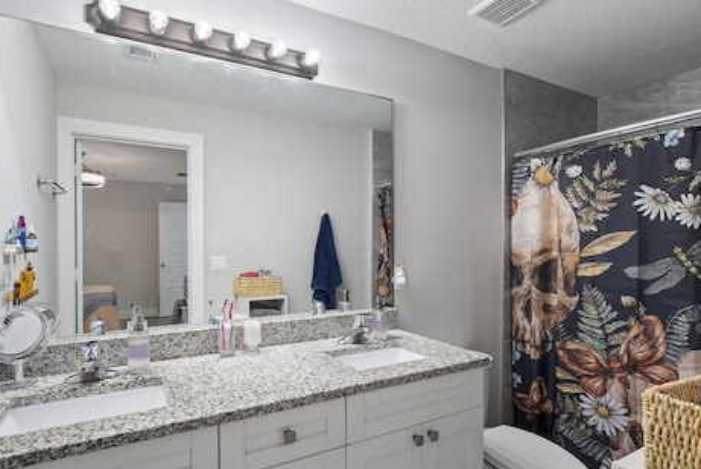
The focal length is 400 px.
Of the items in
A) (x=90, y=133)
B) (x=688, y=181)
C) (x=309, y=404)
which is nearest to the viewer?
(x=309, y=404)

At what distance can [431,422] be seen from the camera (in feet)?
4.74

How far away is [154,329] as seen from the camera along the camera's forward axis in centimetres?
145

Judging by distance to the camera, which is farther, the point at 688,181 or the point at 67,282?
the point at 688,181

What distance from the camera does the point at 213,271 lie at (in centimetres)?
162

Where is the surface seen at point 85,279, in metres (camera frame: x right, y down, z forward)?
(-0.96, 0.16, 1.37)

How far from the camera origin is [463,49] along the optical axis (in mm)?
2241

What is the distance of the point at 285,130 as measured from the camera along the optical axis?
5.90 feet

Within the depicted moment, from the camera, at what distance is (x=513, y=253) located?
8.09 feet

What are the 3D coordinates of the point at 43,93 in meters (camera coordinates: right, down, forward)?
(-1.07, -0.49, 1.33)

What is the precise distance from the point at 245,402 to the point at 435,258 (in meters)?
1.39

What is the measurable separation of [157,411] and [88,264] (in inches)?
26.9

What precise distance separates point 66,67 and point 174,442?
129 centimetres

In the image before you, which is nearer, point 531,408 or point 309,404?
point 309,404

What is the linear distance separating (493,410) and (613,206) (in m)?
1.26

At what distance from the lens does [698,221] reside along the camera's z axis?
1.78m

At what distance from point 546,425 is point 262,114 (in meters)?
2.20

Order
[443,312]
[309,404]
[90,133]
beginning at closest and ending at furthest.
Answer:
[309,404] → [90,133] → [443,312]

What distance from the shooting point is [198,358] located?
57.9 inches

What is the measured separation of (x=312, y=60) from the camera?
1.78m

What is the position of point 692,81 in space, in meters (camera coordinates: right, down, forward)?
(1.96, -0.88, 2.54)

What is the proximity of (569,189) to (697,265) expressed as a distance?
629 millimetres

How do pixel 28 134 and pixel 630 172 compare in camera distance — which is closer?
pixel 28 134
